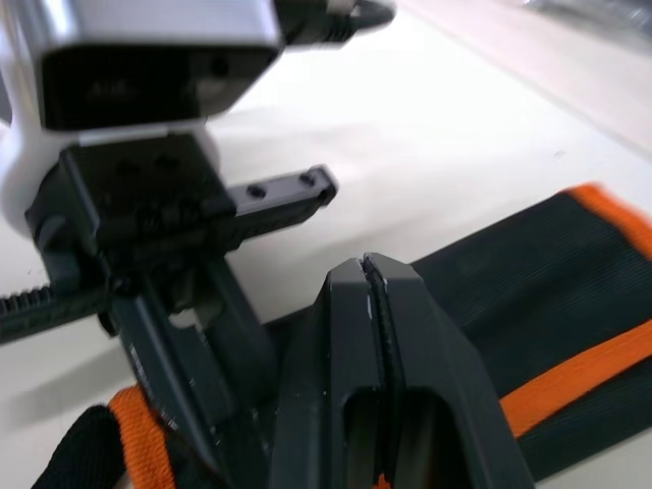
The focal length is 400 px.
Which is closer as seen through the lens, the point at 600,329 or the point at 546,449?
the point at 546,449

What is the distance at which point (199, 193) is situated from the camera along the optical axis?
10.7 centimetres

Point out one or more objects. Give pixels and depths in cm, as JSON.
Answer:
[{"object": "black fabric", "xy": [530, 275], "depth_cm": 15.6}]

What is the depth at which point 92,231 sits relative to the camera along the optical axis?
0.091 m

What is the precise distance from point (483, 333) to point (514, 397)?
2.4 centimetres

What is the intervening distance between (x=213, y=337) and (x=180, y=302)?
0.065 feet

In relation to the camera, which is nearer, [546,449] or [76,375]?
[546,449]

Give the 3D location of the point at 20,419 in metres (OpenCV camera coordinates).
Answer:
(-0.103, 0.060, 0.133)

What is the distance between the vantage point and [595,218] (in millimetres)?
171

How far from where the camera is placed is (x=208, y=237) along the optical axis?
0.113m

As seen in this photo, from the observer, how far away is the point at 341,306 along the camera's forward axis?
0.069 metres

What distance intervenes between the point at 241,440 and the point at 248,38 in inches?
3.32

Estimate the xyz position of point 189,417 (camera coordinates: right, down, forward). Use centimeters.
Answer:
(-3.1, 4.0, 9.0)

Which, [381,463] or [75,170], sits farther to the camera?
[75,170]

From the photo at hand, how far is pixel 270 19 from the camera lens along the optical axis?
0.237 ft

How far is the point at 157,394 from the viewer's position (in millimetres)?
92

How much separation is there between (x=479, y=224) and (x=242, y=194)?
4.57 inches

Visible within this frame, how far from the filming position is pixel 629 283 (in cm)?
15.3
